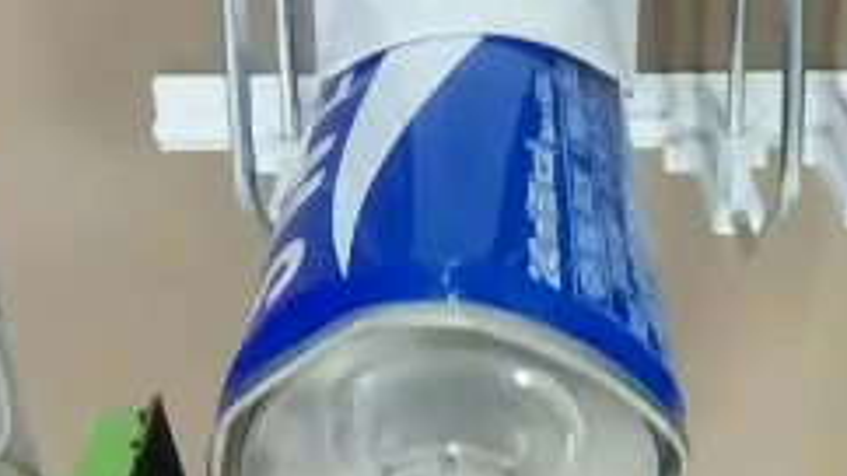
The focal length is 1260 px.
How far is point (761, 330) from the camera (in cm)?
29.0
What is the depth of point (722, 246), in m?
0.281
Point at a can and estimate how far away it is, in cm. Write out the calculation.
Pixel: (446, 467)
Endpoints: (249, 324), (670, 372)
Apparent span = √((670 − 249)² + (372 − 324)²) = 424 px
Actual span ≈ 4.4 cm
Distance = focal length × actual span / apparent span = 1260 × 4.4 / 424 = 13.1 cm
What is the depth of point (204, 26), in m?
0.258
